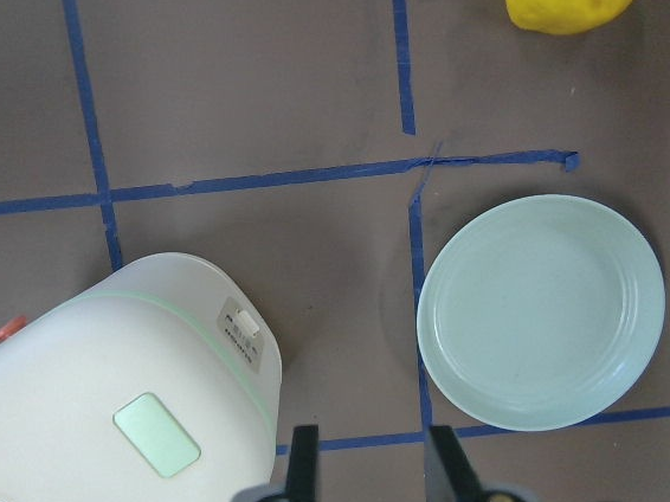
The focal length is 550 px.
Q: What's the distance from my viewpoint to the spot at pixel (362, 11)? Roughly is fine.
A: 408 millimetres.
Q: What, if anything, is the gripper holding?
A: Nothing.
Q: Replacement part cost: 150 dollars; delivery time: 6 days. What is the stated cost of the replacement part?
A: 150 dollars.
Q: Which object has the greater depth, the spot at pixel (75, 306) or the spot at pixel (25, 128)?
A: The spot at pixel (25, 128).
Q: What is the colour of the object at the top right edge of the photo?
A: The object at the top right edge is yellow.
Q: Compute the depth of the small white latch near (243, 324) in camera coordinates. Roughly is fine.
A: 375 millimetres.
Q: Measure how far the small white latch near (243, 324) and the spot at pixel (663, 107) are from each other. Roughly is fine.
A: 364 millimetres.
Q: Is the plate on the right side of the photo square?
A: No, the plate on the right side is round.
